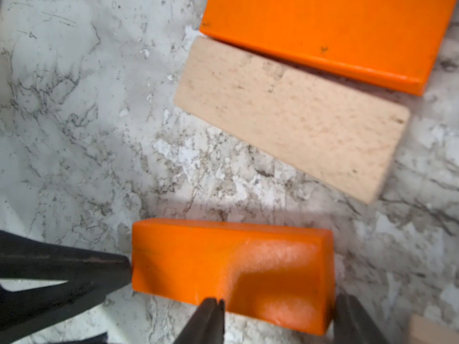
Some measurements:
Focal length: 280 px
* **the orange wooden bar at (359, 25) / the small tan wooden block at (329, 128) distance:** 3 cm.
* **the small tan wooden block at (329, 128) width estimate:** 3 cm.
